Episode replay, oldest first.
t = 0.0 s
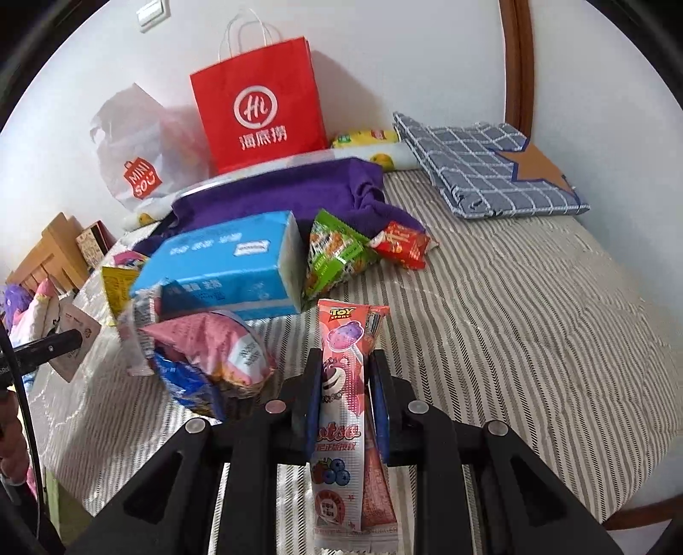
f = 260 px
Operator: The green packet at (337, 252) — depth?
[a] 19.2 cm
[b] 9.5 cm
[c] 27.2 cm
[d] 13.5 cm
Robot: [a]
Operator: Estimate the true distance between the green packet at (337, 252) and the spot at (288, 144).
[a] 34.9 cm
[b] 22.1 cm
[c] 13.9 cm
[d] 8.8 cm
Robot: [a]
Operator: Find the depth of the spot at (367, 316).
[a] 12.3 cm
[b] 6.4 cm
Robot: [a]
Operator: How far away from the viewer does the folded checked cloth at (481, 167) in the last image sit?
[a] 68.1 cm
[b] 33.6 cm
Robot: [b]
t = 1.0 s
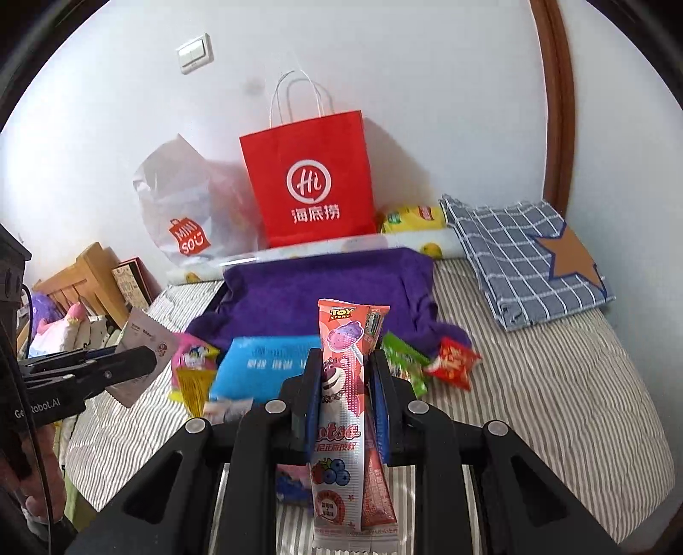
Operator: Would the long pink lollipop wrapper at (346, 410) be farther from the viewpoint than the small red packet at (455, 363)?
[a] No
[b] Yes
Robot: [a]
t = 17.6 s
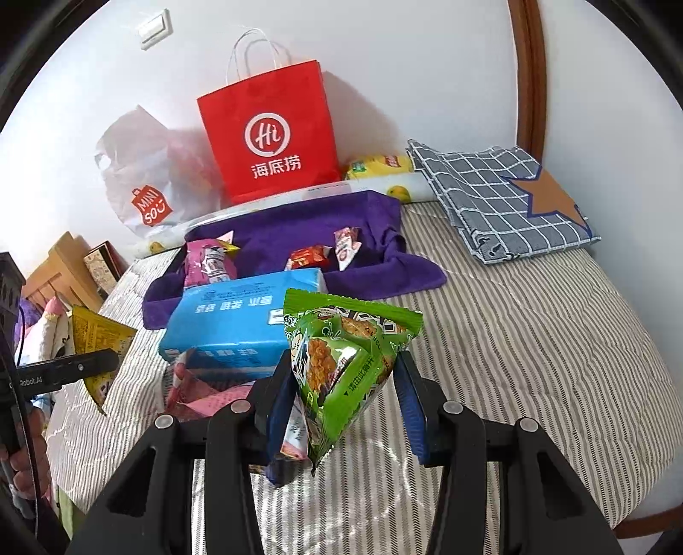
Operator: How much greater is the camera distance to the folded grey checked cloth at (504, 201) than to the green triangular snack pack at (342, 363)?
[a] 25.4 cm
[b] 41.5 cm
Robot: [a]
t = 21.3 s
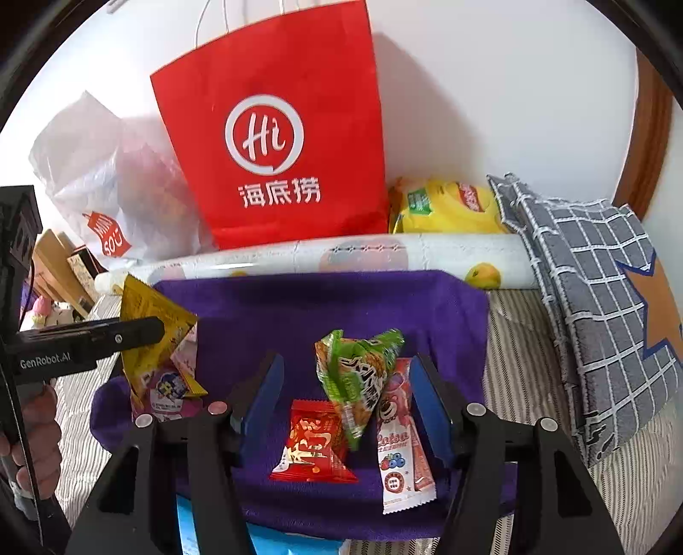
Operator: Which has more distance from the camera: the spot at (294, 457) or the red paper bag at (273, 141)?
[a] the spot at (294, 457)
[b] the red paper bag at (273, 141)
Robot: [b]
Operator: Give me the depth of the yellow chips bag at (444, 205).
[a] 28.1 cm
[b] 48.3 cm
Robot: [a]
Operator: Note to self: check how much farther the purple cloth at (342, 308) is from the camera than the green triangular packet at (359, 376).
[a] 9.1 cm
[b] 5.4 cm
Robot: [a]
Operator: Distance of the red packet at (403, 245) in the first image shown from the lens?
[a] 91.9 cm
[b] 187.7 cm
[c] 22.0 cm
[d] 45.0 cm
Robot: [c]
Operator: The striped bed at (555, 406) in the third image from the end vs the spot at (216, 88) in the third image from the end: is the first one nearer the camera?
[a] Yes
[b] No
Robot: [a]
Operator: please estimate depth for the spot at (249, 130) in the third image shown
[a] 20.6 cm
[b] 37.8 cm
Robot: [b]
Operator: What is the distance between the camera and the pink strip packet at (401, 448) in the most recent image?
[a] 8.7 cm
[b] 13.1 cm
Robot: [b]
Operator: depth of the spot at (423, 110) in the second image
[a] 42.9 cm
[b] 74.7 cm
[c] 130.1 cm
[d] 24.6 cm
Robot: [a]
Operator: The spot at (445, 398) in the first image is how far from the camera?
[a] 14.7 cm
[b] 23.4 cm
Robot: [a]
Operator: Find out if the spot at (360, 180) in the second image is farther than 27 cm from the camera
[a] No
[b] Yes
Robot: [b]
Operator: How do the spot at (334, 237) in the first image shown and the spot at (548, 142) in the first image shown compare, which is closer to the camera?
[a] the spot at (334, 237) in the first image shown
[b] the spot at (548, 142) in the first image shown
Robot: [a]
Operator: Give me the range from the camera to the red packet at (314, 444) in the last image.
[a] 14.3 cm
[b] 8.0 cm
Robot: [a]
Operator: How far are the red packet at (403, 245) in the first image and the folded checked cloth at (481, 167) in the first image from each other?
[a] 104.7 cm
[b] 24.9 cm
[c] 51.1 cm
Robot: [b]
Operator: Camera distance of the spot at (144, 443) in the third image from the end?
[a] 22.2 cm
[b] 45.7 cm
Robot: [a]
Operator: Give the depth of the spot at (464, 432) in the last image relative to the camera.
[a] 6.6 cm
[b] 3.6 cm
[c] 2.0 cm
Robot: [a]
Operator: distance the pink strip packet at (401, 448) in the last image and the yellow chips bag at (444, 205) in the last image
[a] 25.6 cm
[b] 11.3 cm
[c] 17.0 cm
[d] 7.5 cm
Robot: [a]
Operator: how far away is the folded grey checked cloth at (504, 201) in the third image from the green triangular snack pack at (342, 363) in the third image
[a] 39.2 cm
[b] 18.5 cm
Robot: [a]
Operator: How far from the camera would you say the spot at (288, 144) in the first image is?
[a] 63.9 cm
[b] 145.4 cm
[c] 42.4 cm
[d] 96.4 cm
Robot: [c]
